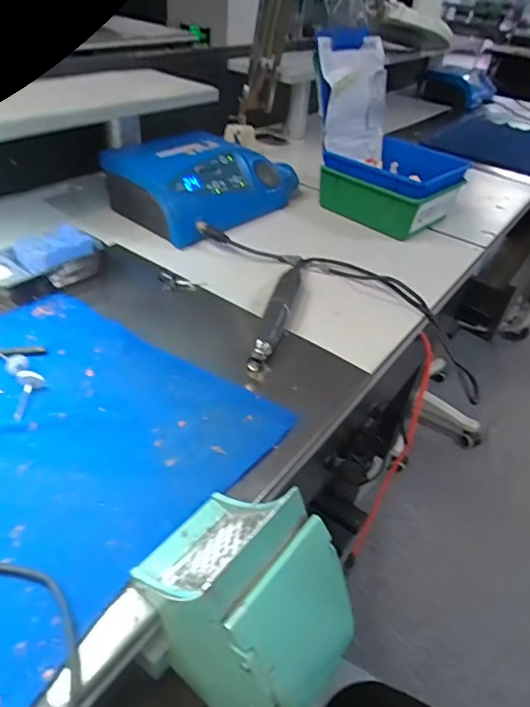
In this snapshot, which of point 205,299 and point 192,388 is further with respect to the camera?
point 205,299

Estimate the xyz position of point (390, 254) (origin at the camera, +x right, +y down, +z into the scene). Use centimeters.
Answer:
(18.5, -14.6, 70.8)

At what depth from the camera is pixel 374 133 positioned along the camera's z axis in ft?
2.544

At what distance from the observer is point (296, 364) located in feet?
1.512

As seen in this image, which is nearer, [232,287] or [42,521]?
[42,521]

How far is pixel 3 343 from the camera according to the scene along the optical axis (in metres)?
0.434

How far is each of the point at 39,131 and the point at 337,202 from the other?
437 millimetres

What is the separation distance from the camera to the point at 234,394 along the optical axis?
409 mm

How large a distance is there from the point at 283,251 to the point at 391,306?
0.258 metres

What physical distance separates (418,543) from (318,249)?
92.9cm

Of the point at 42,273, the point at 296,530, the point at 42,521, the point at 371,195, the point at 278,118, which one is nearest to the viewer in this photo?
the point at 296,530

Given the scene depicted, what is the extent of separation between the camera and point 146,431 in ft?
1.217

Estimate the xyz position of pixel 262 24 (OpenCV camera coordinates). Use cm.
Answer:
(-0.5, -57.0, 82.9)

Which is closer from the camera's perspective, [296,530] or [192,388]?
[296,530]

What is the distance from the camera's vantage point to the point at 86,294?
0.527 m

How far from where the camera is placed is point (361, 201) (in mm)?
701

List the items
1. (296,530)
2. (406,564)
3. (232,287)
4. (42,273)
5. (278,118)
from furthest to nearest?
(406,564)
(278,118)
(232,287)
(42,273)
(296,530)

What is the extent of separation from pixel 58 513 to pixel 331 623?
184 millimetres

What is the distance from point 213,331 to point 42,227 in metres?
0.320

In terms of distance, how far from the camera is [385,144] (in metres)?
0.799

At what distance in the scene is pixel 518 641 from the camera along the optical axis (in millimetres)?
1123

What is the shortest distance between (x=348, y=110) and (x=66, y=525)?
0.664 m

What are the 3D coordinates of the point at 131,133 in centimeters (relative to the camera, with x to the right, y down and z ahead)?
(-19.3, -31.7, 69.1)
